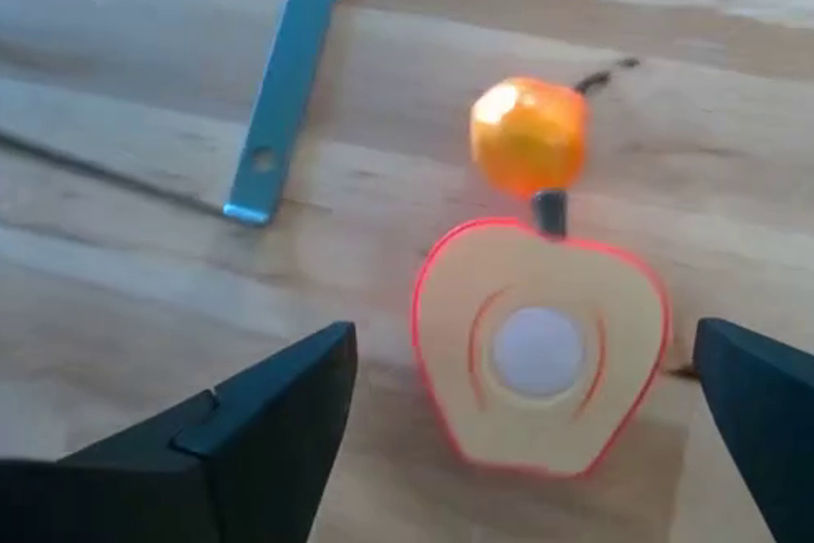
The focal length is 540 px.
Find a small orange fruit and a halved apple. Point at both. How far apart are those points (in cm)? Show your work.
Small orange fruit: pixel (528, 134), depth ≈ 12.9 cm
Halved apple: pixel (541, 350), depth ≈ 11.6 cm
Offset across the image ≈ 4.9 cm
Depth offset = 12.9 - 11.6 = 1.3 cm
Total distance = sqrt(offset across the image^2 + depth offset^2) = sqrt(4.9^2 + 1.3^2) = 5.1 cm
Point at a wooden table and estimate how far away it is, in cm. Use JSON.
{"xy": [806, 164], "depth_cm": 14.6}
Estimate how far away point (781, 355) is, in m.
0.086
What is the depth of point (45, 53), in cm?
17.1
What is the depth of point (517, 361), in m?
0.117
